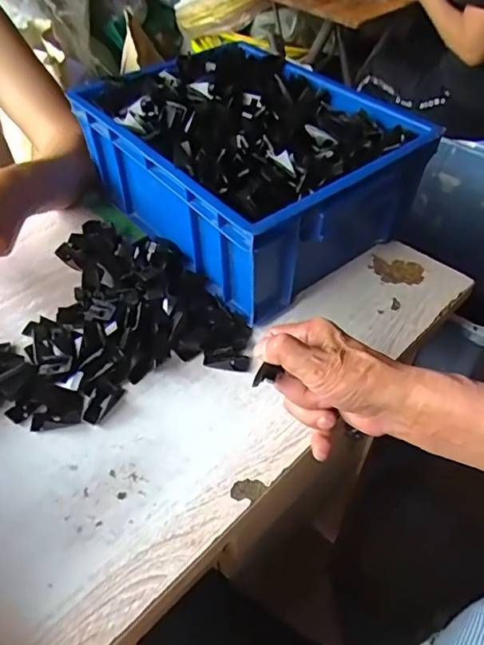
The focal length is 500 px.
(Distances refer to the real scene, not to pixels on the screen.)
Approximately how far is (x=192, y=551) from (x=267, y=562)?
82.1 cm

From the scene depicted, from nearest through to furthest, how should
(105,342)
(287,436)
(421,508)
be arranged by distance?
(287,436) < (105,342) < (421,508)

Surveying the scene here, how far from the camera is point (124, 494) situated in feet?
1.28

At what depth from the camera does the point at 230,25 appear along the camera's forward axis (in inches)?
67.00

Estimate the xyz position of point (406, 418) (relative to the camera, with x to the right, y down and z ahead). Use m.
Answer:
(0.120, 0.070, 0.367)

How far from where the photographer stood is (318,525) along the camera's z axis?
1092 mm

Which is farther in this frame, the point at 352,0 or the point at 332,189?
the point at 352,0

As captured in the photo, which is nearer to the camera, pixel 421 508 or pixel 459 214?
pixel 459 214

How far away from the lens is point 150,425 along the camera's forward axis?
432 mm

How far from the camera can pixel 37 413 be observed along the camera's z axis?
0.43 meters

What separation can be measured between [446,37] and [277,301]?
960mm

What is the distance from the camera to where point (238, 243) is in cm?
43.0

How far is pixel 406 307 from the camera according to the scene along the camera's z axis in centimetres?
52.1

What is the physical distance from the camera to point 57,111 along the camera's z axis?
665mm

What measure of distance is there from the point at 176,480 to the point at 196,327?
0.15 metres

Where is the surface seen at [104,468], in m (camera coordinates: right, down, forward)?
(-0.111, 0.117, 0.405)

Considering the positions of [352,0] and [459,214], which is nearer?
[459,214]

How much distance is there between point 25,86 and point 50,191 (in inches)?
6.83

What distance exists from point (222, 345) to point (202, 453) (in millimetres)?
107

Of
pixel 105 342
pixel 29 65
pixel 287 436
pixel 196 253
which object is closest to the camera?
pixel 287 436

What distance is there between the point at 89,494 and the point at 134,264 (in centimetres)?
23.1

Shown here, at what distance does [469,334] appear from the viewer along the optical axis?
56.8 cm

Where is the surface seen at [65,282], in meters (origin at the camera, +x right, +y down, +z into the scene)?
(-0.189, -0.042, 0.539)
